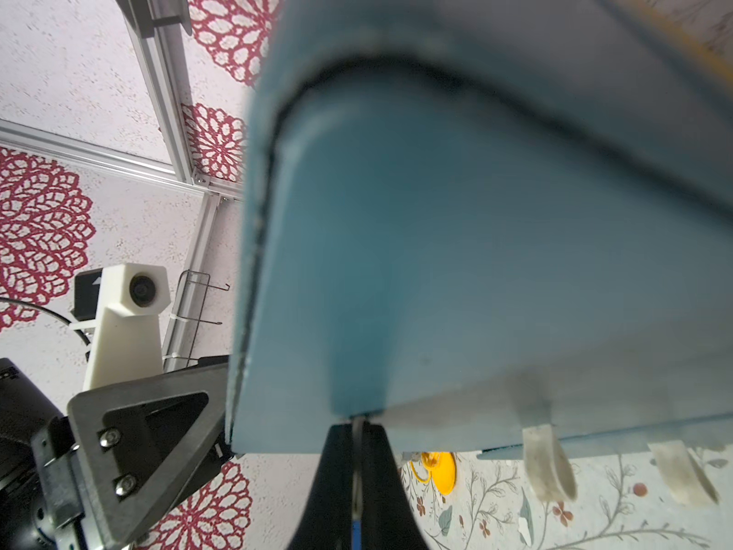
In this image, the depth of the spot at pixel (229, 126) is roughly 20.9 inches.
The distance from the spot at pixel (82, 230) to the spot at pixel (97, 201) is 2.5 inches.
The spot at pixel (473, 480) is at a depth of 12.0 inches.
Comparing how far the spot at pixel (82, 230) and the spot at pixel (707, 36) are from the camera, the nearer is the spot at pixel (707, 36).
As the crow flies, the spot at pixel (229, 126) to the spot at pixel (150, 490) is 21.2 inches.
Checking the spot at pixel (97, 201) against the spot at pixel (150, 490), the farther from the camera turns out to be the spot at pixel (97, 201).
